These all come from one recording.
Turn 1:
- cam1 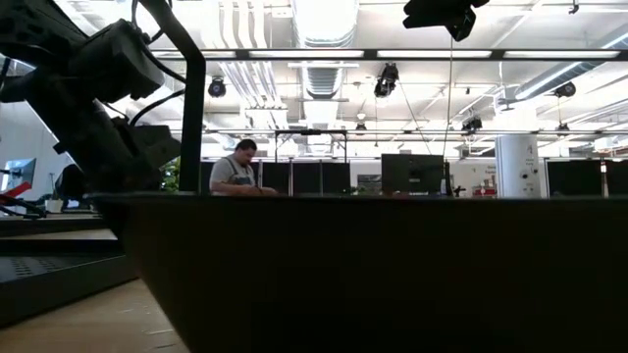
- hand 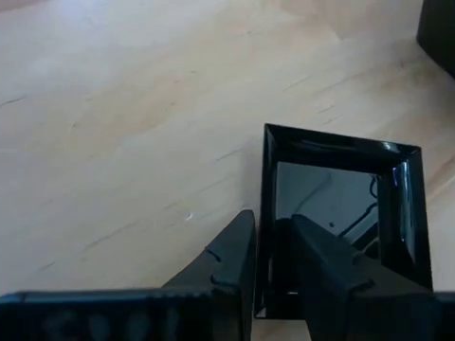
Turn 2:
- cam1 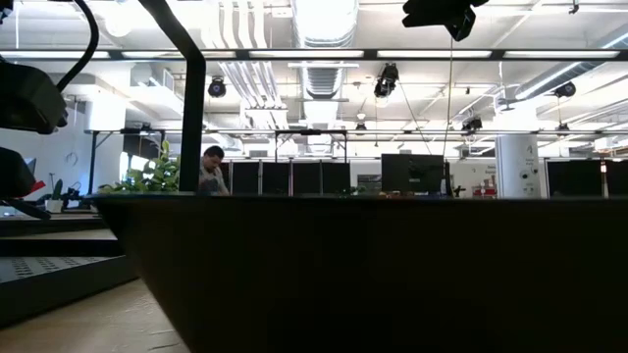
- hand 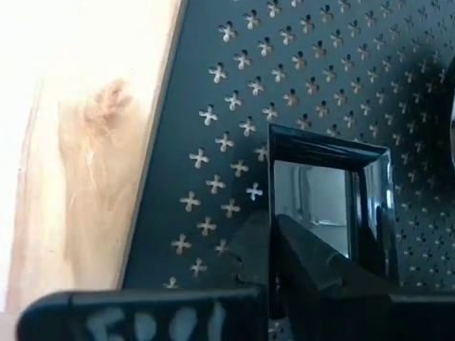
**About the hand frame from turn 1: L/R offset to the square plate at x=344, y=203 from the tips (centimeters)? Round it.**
Right 3 cm.

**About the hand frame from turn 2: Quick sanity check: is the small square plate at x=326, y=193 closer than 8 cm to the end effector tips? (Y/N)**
Y.

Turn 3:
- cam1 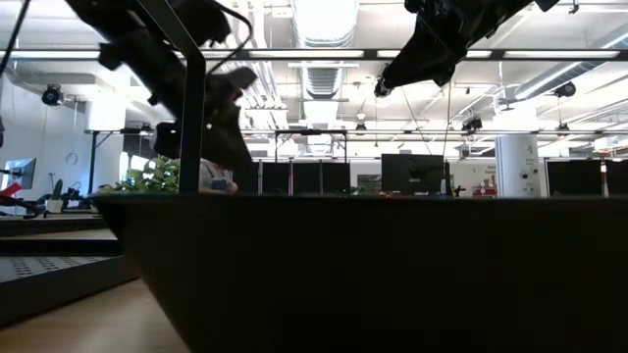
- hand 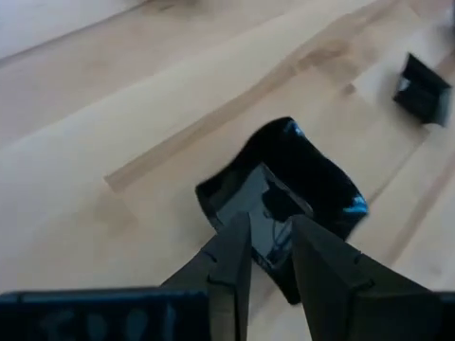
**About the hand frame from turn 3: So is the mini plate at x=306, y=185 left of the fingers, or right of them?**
Right.

